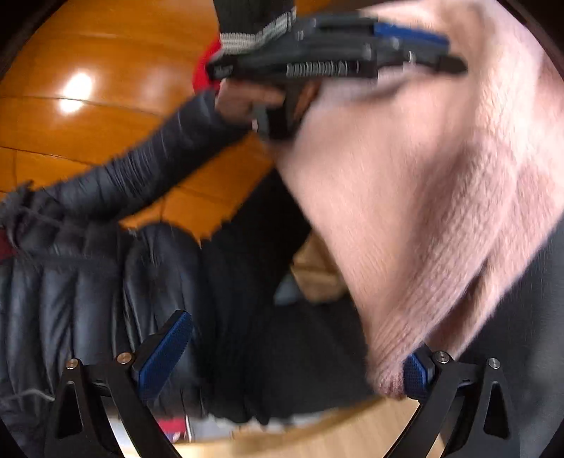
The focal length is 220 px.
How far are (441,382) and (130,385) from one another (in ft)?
0.35

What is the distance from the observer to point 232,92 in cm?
12.9

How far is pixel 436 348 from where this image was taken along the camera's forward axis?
0.09 meters

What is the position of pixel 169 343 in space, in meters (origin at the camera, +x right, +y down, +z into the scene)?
(-0.052, 0.046, 0.085)

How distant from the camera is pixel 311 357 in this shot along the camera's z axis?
0.756ft

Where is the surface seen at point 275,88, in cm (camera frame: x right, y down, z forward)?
(-0.4, -10.8, 12.0)

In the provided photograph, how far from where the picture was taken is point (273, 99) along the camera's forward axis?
4.88 inches

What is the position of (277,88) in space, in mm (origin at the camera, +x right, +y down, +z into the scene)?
(-2, -108, 120)

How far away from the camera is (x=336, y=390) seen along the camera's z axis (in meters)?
0.20

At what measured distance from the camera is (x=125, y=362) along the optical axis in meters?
0.06

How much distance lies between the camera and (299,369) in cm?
22.8

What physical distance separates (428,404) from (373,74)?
169 mm

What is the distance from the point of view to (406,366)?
2.93 inches

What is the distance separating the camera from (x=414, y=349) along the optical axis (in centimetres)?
7.6
